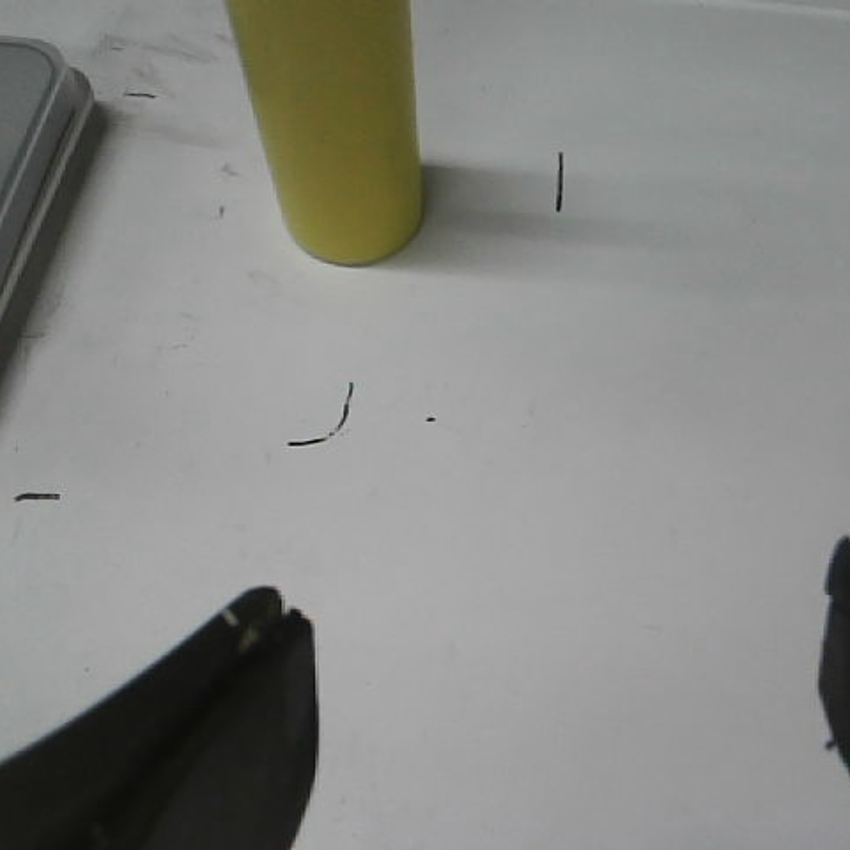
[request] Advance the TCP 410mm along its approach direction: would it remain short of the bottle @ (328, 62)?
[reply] No
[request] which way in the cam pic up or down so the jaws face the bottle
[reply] up
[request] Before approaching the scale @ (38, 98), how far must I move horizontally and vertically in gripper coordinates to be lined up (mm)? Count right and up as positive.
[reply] (-222, 62)
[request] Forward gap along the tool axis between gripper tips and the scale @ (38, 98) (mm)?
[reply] 298
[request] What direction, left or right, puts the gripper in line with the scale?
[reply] left
